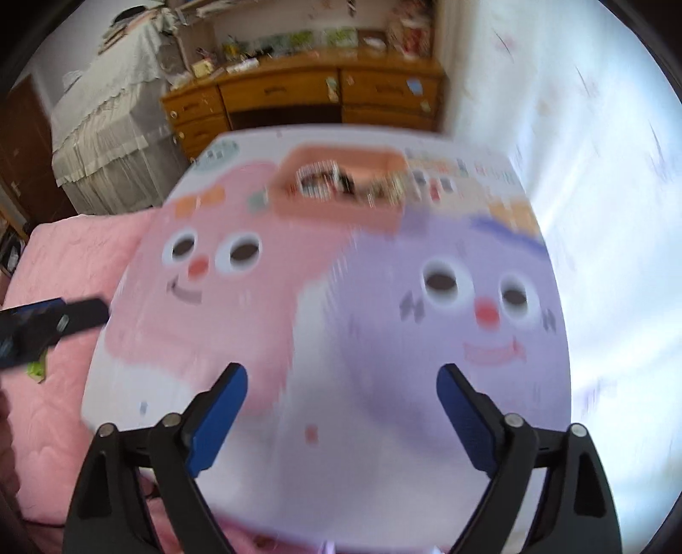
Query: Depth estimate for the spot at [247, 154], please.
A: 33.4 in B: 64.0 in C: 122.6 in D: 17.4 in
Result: D
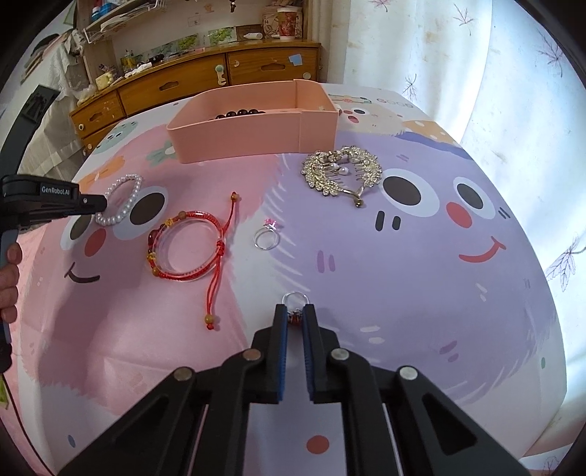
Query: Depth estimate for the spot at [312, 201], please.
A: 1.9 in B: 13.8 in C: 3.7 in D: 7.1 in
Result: D
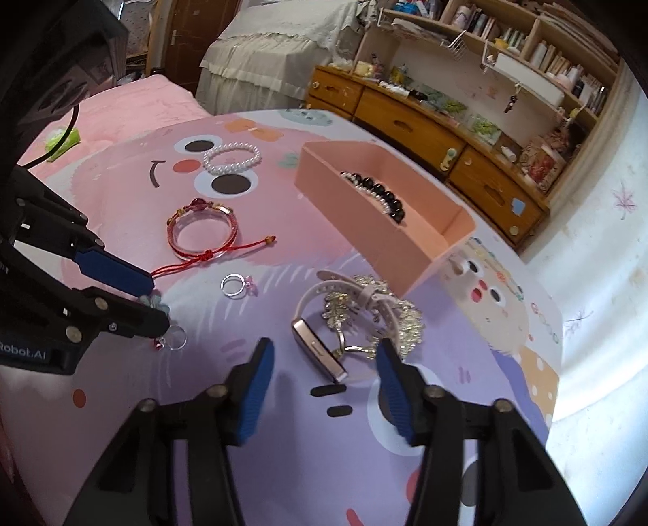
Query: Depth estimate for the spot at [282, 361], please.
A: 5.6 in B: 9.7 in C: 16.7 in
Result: A
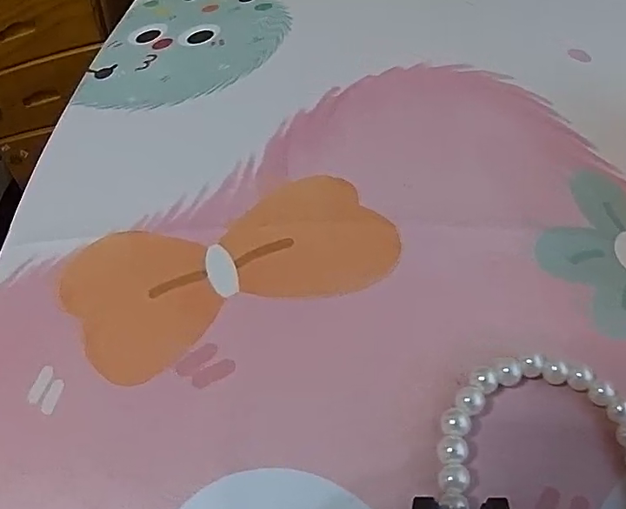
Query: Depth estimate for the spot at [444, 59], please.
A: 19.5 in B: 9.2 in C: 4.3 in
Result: B
